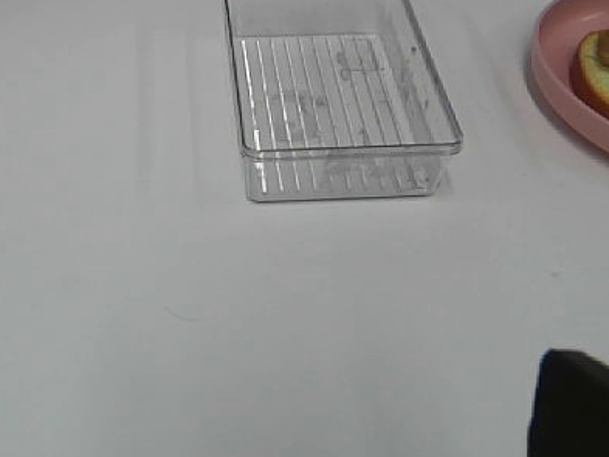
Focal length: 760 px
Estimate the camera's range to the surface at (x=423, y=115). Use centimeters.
51.7 cm

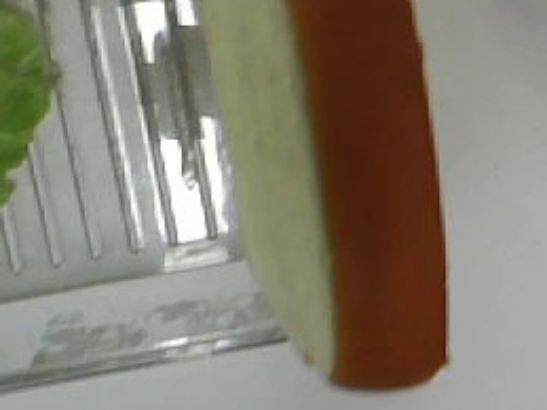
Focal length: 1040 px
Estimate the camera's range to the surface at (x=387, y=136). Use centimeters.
15.0 cm

